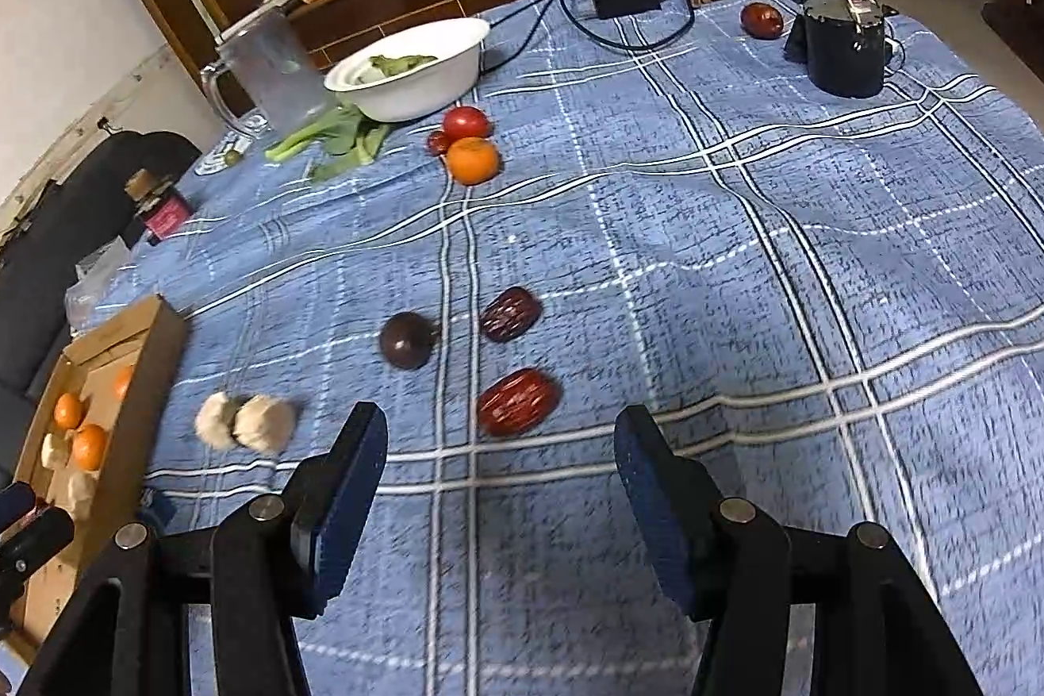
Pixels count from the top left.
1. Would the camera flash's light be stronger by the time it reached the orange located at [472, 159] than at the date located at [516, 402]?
No
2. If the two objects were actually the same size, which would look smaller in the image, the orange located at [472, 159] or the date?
The orange
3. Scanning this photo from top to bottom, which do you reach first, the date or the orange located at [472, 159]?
The orange
